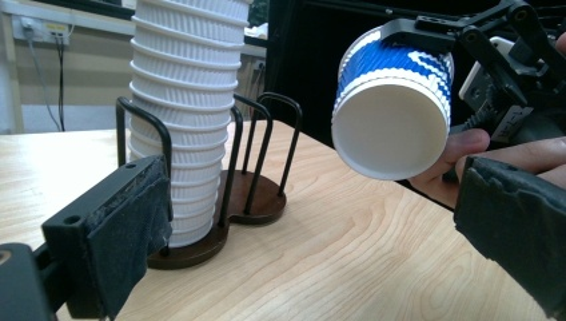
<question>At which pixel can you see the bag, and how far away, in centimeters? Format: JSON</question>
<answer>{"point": null, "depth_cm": null}</answer>
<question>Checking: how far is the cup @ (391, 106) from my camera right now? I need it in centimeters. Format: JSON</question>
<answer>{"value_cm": 13.5}</answer>
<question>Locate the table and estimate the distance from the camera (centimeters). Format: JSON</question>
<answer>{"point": [347, 254], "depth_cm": 31.6}</answer>
